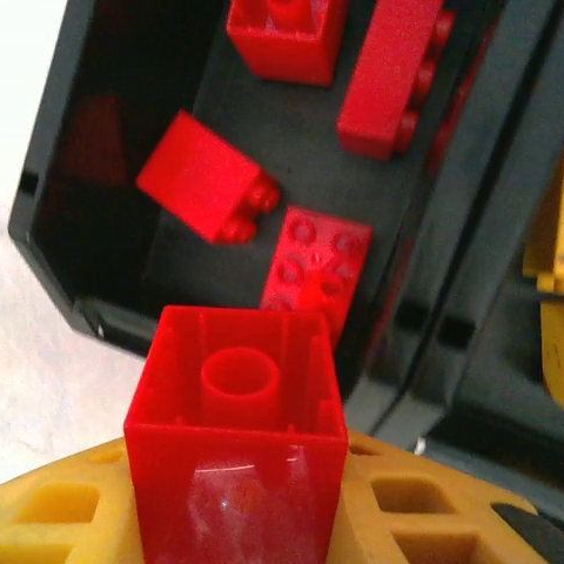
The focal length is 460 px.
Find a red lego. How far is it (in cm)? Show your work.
Position in the image: (196, 175)
Edges: (156, 147), (254, 218)
Span in pixels = sqrt((254 - 156)^2 + (218 - 147)^2) = 121 px
Real span ≈ 4.6 cm
Depth = focal length * real span / span in pixels = 460 * 4.6 / 121 = 17.5 cm
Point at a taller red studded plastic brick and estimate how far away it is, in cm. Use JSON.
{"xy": [212, 390], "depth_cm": 7.3}
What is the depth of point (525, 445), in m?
0.16
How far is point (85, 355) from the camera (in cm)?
22.5
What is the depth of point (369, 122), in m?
0.15
